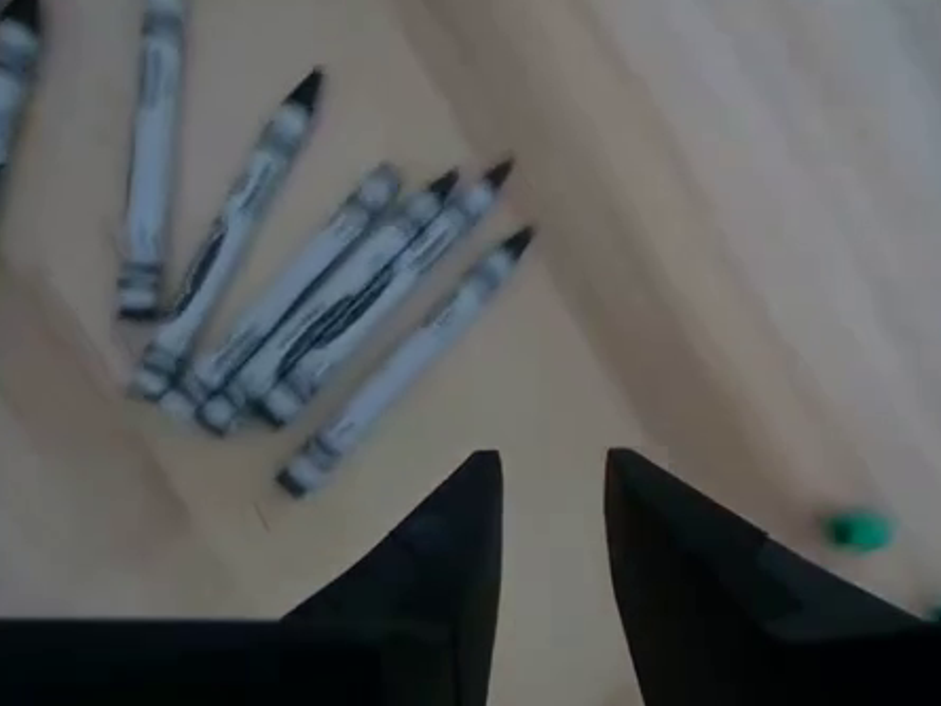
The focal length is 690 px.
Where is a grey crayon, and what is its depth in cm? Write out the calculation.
Pixel: (282, 140)
Opposite edges: (144, 399), (319, 71)
Size in pixels = sqrt((319 - 144)^2 + (399 - 71)^2) = 372 px
Actual size ≈ 9.3 cm
Distance = focal length * actual size / size in pixels = 690 * 9.3 / 372 = 17.3 cm
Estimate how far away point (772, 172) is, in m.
0.207
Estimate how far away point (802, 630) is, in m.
0.054
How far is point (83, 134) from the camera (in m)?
0.165
